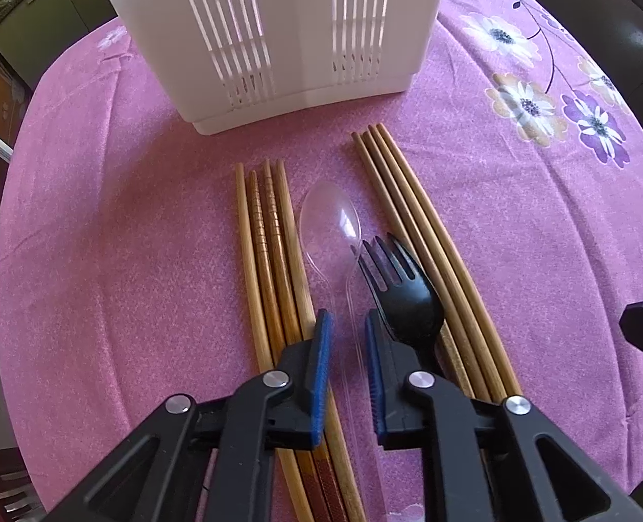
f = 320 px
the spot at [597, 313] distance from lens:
5 inches
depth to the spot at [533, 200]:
6 inches
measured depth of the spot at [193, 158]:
6 inches
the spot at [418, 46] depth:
5 inches
